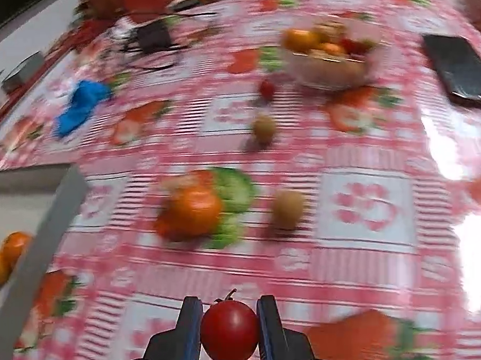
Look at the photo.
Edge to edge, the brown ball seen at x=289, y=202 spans 2.2 centimeters.
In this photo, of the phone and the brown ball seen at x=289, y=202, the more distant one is the phone.
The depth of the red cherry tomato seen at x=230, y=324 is 11.1 centimeters.
